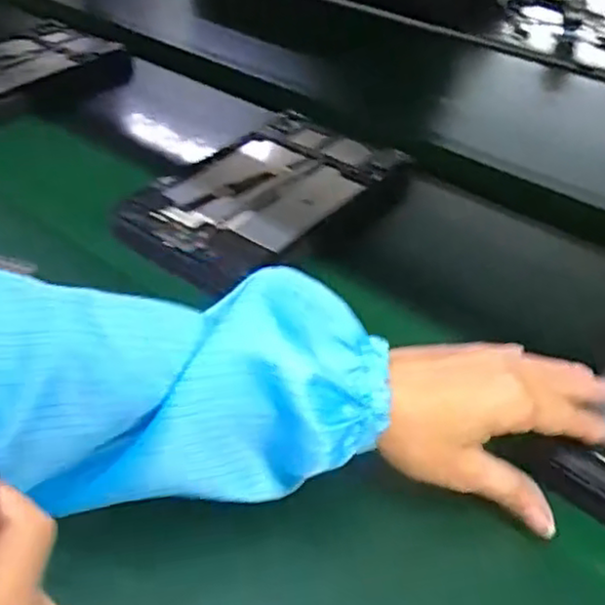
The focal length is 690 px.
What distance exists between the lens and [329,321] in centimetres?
35.9

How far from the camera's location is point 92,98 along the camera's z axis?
77.4 centimetres

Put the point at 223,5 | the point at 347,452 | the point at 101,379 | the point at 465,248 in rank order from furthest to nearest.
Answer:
the point at 223,5, the point at 465,248, the point at 347,452, the point at 101,379

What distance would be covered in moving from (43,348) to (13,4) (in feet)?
2.955

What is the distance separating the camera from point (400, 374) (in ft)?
1.200

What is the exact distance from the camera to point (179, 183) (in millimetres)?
602

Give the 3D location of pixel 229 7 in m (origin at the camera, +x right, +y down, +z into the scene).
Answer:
(-0.126, -0.513, 1.163)

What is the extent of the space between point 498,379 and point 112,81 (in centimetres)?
62.8

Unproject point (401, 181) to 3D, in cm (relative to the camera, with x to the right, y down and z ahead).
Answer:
(8.9, -11.0, 62.2)

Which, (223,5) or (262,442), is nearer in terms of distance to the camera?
(262,442)

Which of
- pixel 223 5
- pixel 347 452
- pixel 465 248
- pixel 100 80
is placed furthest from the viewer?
pixel 223 5

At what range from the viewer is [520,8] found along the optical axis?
1020mm

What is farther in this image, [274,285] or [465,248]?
[465,248]

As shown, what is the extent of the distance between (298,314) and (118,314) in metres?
0.088

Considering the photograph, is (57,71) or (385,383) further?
(57,71)

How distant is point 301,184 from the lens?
60.5cm

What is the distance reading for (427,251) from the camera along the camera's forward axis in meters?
0.596

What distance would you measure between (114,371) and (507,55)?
30.91 inches

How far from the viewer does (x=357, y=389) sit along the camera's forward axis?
1.143 ft

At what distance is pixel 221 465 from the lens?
0.340m

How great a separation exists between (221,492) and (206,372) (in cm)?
6.8

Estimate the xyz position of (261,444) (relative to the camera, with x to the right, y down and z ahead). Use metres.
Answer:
(-0.020, 0.067, 0.337)

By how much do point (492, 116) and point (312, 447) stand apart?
2.351 ft
